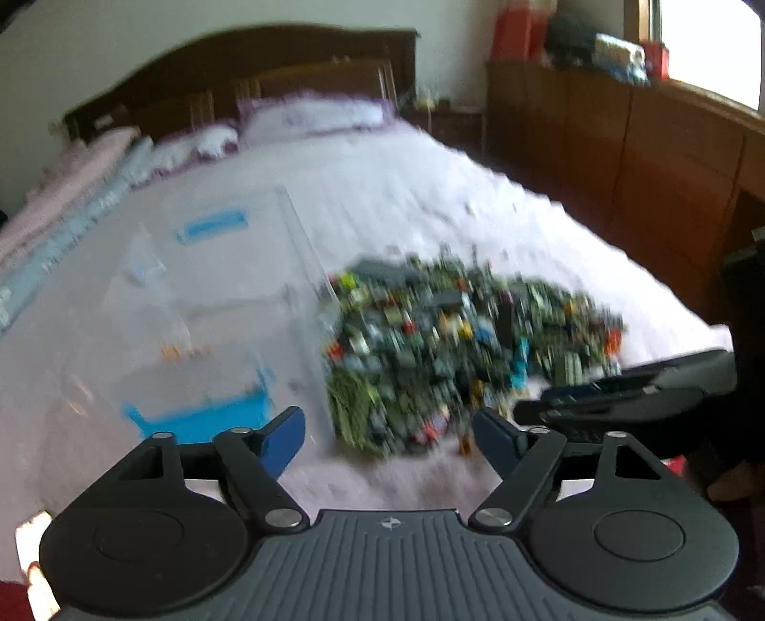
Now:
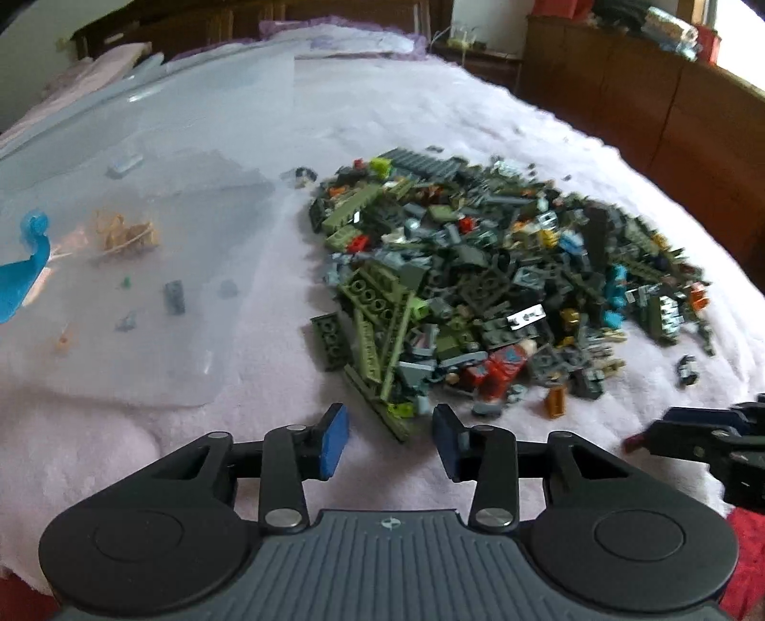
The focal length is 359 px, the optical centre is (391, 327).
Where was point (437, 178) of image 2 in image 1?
[391, 283]
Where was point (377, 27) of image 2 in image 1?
[346, 97]
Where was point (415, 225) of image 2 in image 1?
[374, 330]
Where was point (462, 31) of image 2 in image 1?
[426, 89]
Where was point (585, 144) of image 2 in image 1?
[532, 207]
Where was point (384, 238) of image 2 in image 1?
[352, 343]
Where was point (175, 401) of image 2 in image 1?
hidden
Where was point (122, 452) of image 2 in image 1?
hidden
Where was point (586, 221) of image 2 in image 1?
[497, 311]
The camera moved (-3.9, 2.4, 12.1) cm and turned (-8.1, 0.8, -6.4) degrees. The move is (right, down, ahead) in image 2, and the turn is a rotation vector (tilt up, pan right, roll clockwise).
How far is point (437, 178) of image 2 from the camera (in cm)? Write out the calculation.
Same point in image 1: (391, 283)
Lens distortion: too large to triangulate
Depth ≈ 31.2 cm
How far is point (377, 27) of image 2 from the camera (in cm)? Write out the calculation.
Same point in image 1: (346, 97)
Lens distortion: too large to triangulate
Depth ≈ 126.5 cm
